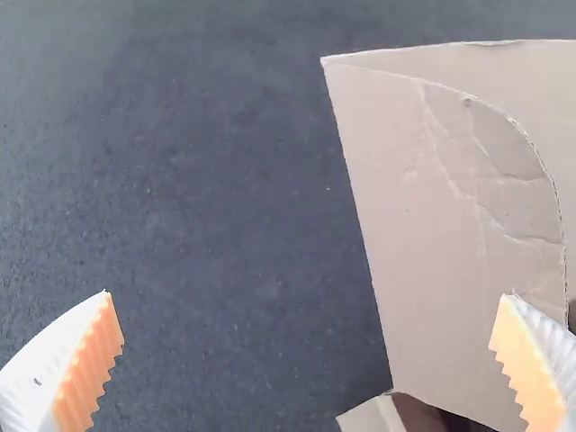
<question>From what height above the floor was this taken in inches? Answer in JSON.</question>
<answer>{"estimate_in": 10.6}</answer>
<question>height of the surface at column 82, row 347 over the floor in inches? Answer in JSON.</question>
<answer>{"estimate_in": 6.3}</answer>
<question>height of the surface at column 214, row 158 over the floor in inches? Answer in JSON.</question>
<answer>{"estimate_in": 0.0}</answer>
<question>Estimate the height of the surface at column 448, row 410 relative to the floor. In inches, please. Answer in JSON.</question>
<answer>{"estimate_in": 3.7}</answer>
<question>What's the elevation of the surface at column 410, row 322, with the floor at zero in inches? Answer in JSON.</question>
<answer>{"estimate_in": 4.3}</answer>
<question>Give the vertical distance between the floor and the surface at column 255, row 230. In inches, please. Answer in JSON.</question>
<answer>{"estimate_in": 0.0}</answer>
